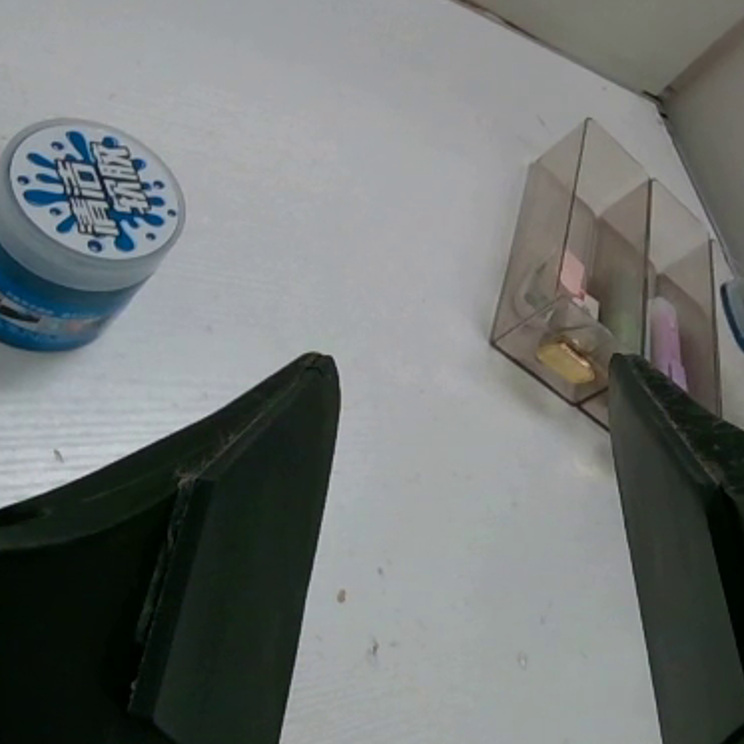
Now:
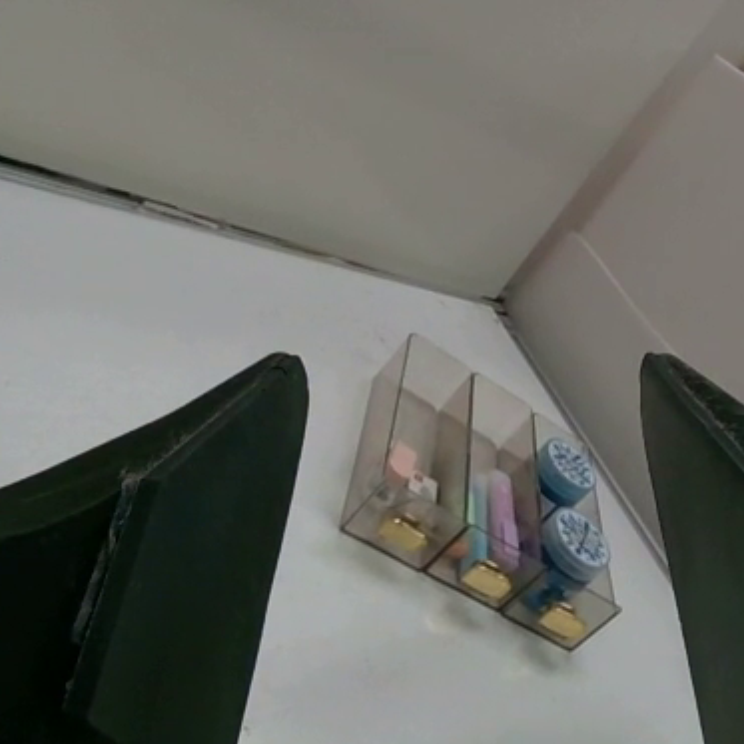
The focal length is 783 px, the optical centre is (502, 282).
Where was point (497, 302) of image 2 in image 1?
[658, 100]
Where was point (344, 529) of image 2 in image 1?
[494, 344]
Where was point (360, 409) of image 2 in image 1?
[515, 201]
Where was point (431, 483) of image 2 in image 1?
[593, 303]
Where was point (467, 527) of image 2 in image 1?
hidden
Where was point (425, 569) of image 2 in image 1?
[580, 404]
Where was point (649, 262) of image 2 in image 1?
out of view
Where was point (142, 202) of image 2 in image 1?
out of view
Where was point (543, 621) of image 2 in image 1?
hidden
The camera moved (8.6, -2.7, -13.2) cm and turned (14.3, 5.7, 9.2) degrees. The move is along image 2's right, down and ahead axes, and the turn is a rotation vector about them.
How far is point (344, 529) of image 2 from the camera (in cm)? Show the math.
Match in image 1: (494, 344)
Lens distortion: small
With the camera's turn undone = (494, 344) rotated by (-14.3, -5.7, -9.2) degrees = (440, 556)
Disparity in x = 440 - 344 = 96 px
Pixels from centre = 440 - 502 = -62 px
Depth = (focal length · move right - pixels from centre · move ahead) / disparity = (783 · 8.6 - (-62) · (-13.2)) / 96 = (6733.8 - 818.4) / 96 = 5915.4 / 96 = 61.6 cm
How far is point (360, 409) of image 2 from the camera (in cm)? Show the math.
Match in image 1: (515, 201)
Lens distortion: small
With the camera's turn undone = (515, 201) rotated by (-14.3, -5.7, -9.2) degrees = (439, 402)
Disparity in x = 439 - 360 = 79 px
Pixels from centre = 439 - 502 = -63 px
Depth = (focal length · move right - pixels from centre · move ahead) / disparity = (783 · 8.6 - (-63) · (-13.2)) / 79 = (6733.8 - 831.6) / 79 = 5902.2 / 79 = 74.7 cm
